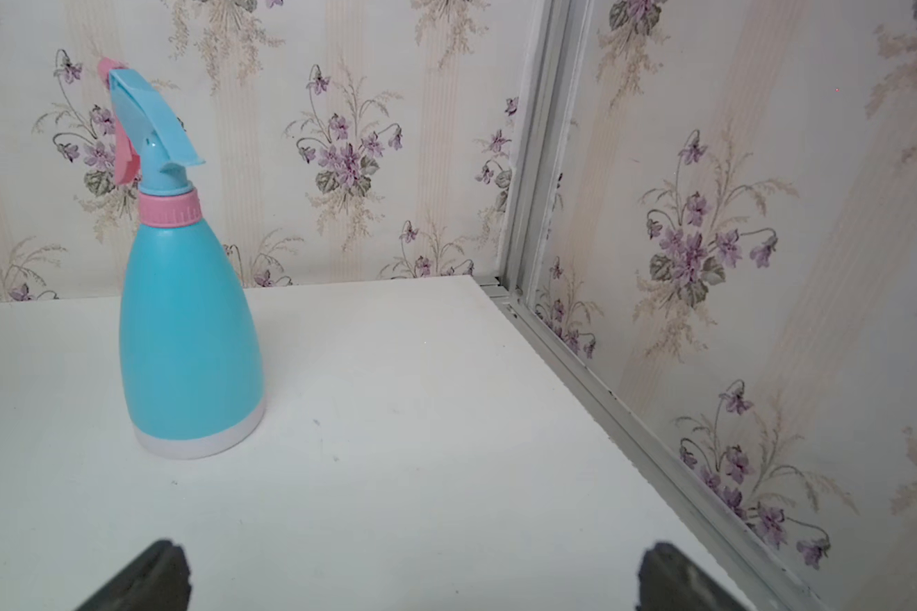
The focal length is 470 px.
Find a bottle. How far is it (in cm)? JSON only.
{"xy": [192, 367], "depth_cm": 27.0}
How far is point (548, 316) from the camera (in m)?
0.569
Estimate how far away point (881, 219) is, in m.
0.267
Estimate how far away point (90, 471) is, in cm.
28.0
